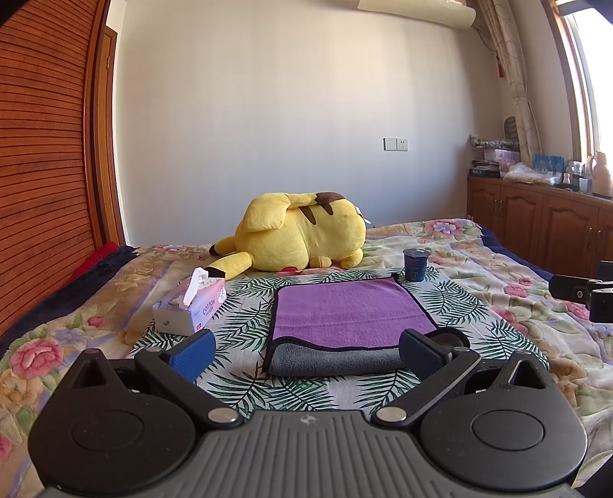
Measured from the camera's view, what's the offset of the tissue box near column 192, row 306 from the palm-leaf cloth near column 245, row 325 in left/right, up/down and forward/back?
left: 3.4in, up: 1.5in, back: 1.7in
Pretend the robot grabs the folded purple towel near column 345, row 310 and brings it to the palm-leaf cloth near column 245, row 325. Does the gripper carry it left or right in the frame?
left
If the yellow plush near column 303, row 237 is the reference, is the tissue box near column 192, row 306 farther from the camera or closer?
closer
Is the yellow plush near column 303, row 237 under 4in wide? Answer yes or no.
no
